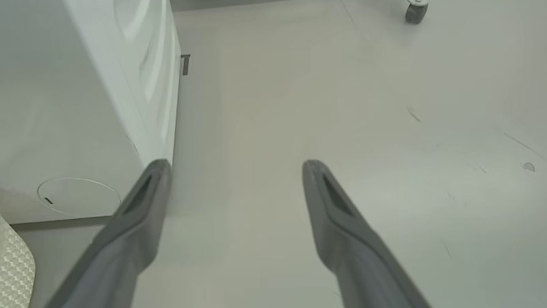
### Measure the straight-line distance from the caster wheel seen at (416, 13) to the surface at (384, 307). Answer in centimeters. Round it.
95 centimeters

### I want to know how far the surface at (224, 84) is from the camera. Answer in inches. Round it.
30 inches

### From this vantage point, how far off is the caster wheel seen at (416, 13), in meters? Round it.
0.88 meters

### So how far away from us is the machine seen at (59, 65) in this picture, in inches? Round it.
11 inches

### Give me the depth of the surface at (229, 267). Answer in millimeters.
471 millimeters

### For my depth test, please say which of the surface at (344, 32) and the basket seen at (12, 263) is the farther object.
The surface at (344, 32)

